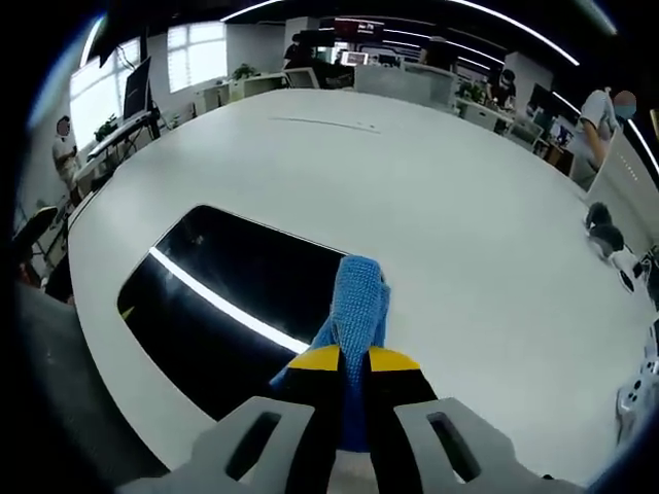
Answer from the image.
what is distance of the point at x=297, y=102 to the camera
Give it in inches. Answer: It's about 25 inches away.
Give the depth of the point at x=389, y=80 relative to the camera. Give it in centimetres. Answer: Maybe 87 centimetres.
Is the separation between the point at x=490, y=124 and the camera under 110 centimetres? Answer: No.
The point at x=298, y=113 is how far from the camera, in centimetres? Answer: 51 centimetres.
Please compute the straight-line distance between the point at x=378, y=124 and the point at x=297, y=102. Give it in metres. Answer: About 0.38 metres apart.
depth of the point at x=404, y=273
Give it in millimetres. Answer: Depth: 174 millimetres.
